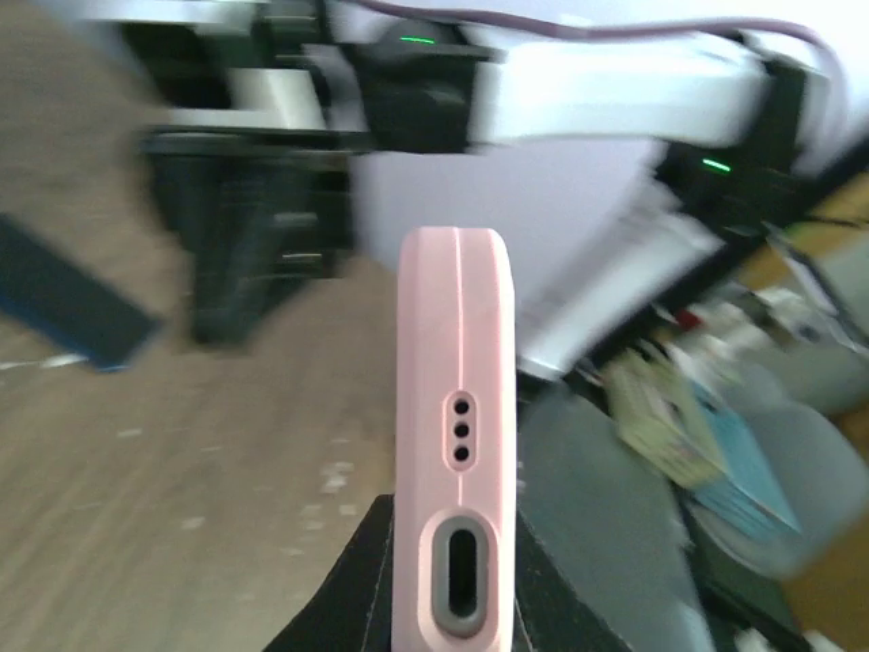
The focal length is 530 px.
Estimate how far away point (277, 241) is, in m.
0.229
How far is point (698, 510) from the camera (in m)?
0.968
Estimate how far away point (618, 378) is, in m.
0.993
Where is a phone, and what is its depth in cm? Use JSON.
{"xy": [454, 529], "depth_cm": 5.7}
